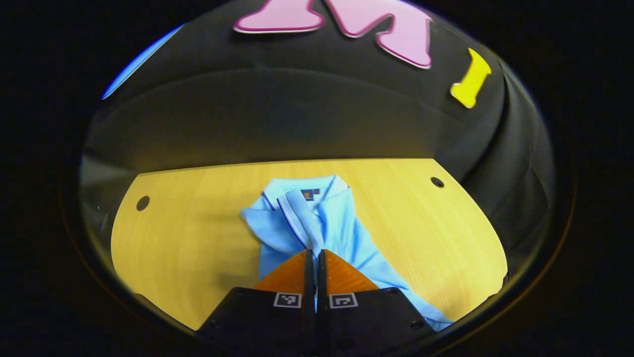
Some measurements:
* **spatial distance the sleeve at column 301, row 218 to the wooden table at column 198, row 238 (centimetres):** 20.7
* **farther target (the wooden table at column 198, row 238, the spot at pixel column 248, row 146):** spot at pixel column 248, row 146
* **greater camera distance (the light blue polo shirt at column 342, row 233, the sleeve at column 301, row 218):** light blue polo shirt
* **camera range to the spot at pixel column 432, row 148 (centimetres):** 43.8
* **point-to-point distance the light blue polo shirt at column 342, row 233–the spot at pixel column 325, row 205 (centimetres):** 6.5
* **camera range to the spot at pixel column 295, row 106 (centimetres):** 23.2
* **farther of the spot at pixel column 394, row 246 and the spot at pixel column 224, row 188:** spot at pixel column 224, row 188
